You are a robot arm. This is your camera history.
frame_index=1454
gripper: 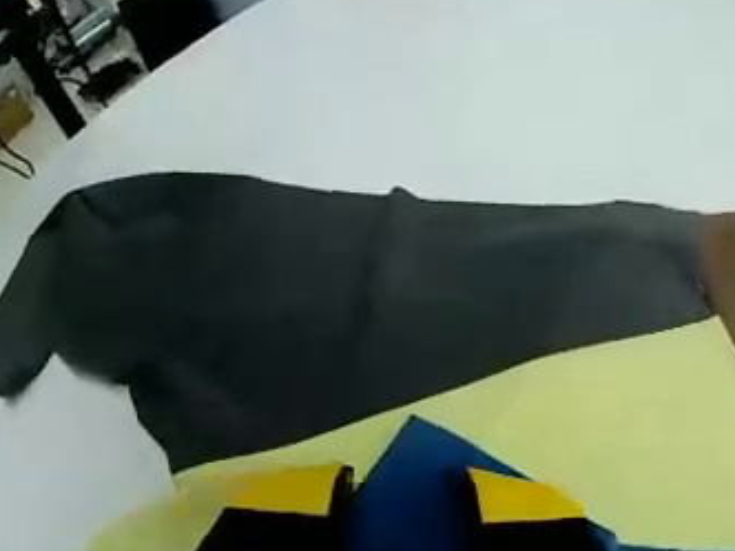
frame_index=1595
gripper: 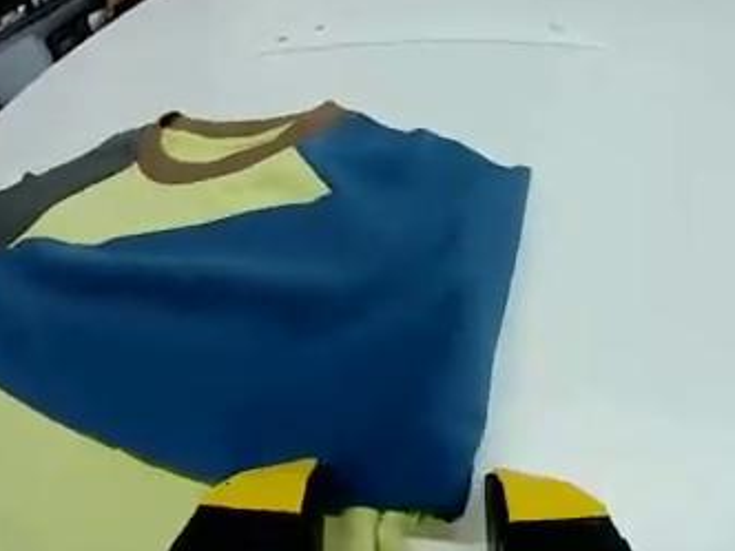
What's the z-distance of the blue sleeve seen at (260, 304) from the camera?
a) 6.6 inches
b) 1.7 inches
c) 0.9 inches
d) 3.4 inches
a
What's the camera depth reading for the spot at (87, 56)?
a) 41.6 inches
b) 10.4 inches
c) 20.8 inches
c
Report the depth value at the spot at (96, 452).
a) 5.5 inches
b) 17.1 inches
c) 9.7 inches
a
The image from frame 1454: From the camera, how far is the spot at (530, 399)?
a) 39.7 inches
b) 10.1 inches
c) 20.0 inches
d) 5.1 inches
d
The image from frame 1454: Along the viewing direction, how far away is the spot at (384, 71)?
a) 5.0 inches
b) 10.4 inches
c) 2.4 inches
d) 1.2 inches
b
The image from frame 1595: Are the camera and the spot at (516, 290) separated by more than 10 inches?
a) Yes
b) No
b
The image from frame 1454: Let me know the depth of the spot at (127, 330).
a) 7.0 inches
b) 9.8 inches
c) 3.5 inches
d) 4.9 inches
a
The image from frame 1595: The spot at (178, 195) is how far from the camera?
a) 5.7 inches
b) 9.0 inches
b
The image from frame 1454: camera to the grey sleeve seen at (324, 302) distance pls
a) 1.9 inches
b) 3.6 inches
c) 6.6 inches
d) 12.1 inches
c
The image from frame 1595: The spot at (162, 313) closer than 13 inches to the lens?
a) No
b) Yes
b
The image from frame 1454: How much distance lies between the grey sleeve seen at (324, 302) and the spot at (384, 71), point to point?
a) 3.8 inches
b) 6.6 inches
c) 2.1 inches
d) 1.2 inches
b
